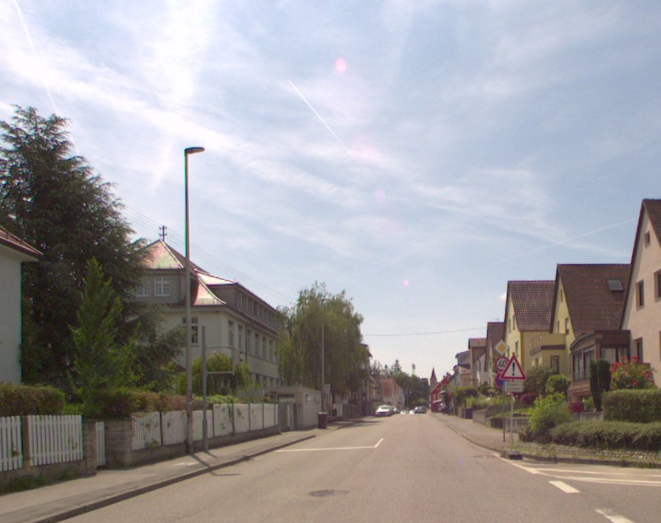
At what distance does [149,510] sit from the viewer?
951 centimetres

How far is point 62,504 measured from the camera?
393 inches

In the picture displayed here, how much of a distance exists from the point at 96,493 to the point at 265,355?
44.6 metres

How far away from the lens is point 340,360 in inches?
1956

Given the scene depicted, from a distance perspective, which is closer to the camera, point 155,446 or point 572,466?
point 572,466

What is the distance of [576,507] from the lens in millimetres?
7584

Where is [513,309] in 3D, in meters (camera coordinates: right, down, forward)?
(18.40, 4.43, 59.39)

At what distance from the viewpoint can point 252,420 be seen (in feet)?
92.6

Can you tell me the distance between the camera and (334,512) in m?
8.03

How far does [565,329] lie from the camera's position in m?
42.9

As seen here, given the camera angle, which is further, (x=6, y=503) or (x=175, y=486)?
(x=175, y=486)

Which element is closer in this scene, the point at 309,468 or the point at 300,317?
the point at 309,468

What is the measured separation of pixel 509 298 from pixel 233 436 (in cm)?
4310

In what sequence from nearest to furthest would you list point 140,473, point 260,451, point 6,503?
point 6,503 < point 140,473 < point 260,451

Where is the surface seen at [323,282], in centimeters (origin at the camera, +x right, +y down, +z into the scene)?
(-25, 183, 5362)

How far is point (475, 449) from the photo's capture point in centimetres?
1907

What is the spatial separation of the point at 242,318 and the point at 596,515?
41.7 m

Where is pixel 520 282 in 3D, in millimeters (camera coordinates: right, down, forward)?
(19410, 1801, 60553)

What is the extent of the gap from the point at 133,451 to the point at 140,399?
157 centimetres

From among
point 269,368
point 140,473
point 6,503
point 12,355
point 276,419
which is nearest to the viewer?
point 6,503

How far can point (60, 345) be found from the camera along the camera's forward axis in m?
25.3

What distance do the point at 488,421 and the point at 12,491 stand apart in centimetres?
2827

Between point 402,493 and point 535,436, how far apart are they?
9.29m
